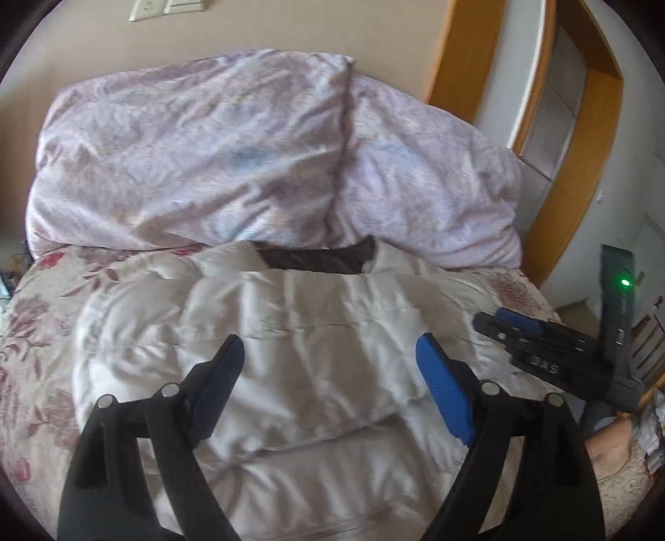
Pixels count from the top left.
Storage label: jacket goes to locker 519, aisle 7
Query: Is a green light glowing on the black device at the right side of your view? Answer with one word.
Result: Yes
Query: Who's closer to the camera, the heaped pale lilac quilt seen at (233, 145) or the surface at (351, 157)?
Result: heaped pale lilac quilt seen at (233, 145)
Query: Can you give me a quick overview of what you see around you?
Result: I see a pale, puffy jacket spread out on a bed, with soft pastel-coloured bedding behind it against a beige wall. Black gripper jaws reach in from the bottom of the view, and another black device is at the right. Beyond it are an orange-brown wooden frame and a white wall.
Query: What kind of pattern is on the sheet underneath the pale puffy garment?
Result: Reddish-pink floral print
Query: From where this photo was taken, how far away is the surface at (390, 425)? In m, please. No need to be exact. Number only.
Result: 0.20
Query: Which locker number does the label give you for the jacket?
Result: The label says the jacket goes to locker 519.
